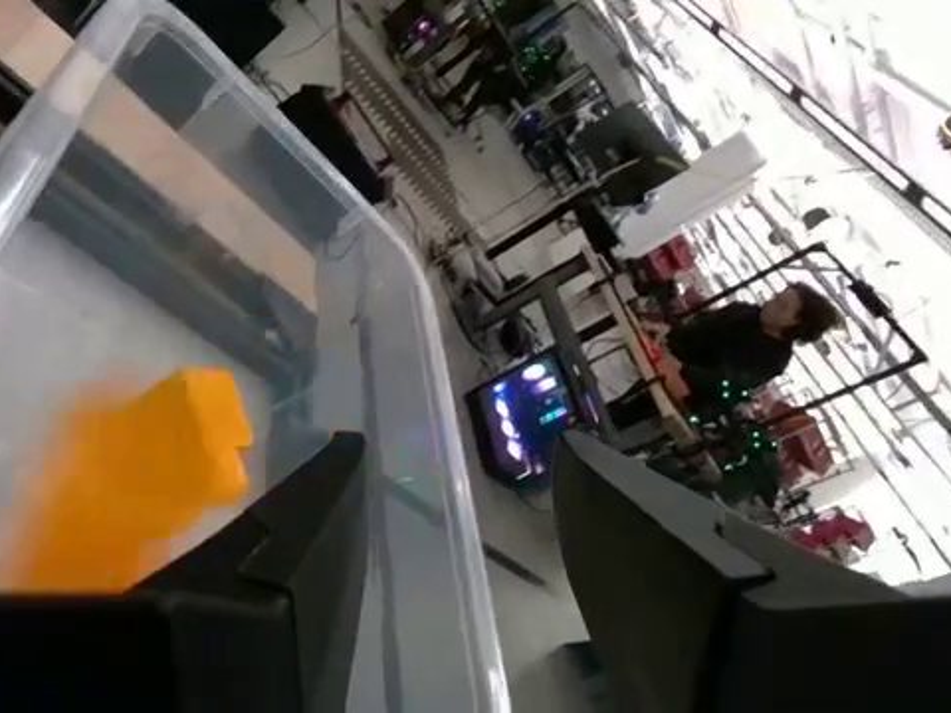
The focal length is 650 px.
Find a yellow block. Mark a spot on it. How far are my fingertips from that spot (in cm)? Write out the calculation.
Where the fingertips would meet: at (451, 466), depth ~ 10.9 cm
Yellow block: at (137, 476), depth ~ 28.5 cm
Forward = object depth - fingertip depth = 28.5 - 10.9 = 17.6 cm
Right of the fingertips ~ -12.2 cm
Down from the fingertips ~ 3.4 cm
Distance = sqrt(forward**2 + right**2 + down**2) = sqrt(17.6**2 + (-12.2)**2 + 3.4**2) = 21.7 cm
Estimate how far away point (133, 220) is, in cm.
34.2
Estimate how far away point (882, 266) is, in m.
3.569
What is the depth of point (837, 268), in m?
3.426
